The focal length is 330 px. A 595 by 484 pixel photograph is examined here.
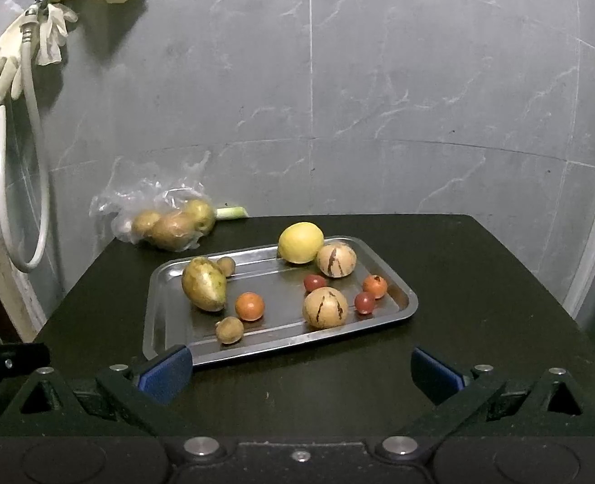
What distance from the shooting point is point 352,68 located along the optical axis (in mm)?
489

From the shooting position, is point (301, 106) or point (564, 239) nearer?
point (301, 106)

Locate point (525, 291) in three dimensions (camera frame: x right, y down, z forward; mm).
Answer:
(302, 60, 369)

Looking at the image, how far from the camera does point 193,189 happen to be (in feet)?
1.83

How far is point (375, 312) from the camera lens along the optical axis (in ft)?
1.12

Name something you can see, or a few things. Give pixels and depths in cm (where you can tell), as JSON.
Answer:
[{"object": "small brown fruit", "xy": [226, 266]}, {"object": "pear", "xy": [203, 284], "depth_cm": 32.7}, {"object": "lemon", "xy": [301, 242], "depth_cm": 40.4}, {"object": "white hose", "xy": [45, 187], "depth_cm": 49.8}, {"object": "striped round fruit", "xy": [336, 260], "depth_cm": 38.5}, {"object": "rubber glove", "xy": [3, 68]}]

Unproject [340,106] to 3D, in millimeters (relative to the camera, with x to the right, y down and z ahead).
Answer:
(70, -221, 516)

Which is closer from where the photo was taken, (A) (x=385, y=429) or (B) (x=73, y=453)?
(B) (x=73, y=453)

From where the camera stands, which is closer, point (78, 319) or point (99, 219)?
point (78, 319)

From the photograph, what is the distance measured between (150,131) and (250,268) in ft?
0.99

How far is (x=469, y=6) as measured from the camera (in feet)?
1.38

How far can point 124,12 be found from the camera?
410 mm

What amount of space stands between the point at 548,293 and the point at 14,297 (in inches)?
36.79

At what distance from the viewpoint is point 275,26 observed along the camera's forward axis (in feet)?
1.47

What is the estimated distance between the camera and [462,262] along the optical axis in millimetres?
442

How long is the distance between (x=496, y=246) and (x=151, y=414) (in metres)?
0.55

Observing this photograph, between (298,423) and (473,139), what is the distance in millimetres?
548

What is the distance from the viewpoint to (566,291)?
680 mm
